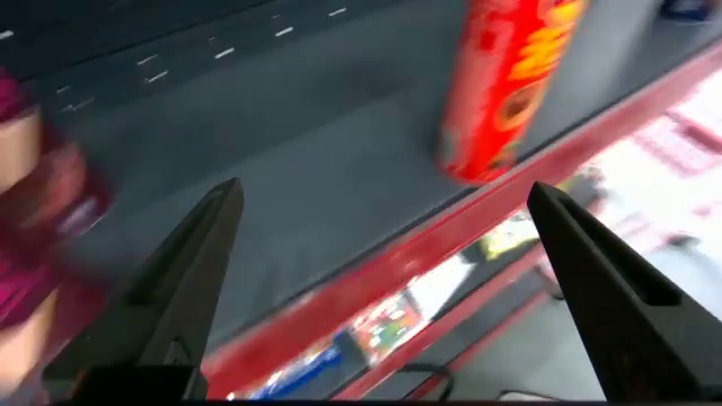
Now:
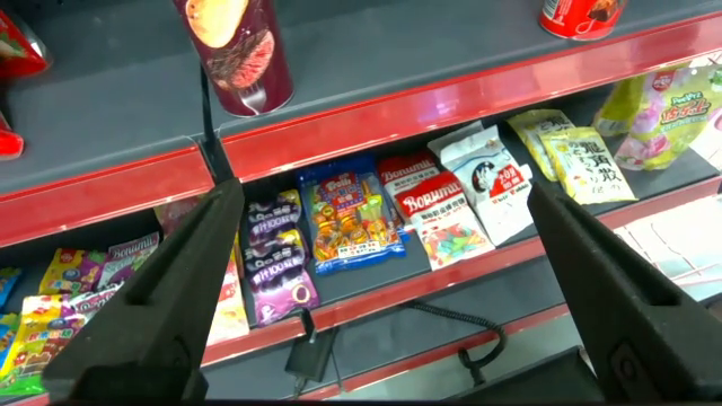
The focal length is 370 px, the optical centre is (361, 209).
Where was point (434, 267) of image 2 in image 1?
[373, 363]
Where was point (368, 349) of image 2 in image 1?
out of view
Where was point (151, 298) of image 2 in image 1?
on the gripper
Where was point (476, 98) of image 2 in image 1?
[386, 280]
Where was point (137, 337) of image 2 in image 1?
on the gripper
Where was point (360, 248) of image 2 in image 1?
[290, 368]
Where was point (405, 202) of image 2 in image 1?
hidden
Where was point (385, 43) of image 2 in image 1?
[267, 225]
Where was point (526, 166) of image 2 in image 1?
hidden
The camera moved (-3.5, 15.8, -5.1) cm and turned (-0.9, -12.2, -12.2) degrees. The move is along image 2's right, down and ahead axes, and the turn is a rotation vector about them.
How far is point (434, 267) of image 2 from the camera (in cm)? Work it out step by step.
Match in image 1: (373, 363)
Lens distortion: small
Without the rotation = (373, 363) rotated by (0.9, 12.2, 12.2) degrees = (419, 367)
Parallax in y = 367 - 267 = 100 px
Pixels from centre = 367 - 209 = 158 px
Depth = (focal length × move down - pixels from centre × move ahead) / parallax = (370 × 15.8 - 158 × (-5.1)) / 100 = (5846 - (-805.8)) / 100 = 6651.8 / 100 = 66.5 cm
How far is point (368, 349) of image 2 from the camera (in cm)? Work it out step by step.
Match in image 1: out of view, so can't triangulate
Estimated depth ≈ 98.0 cm
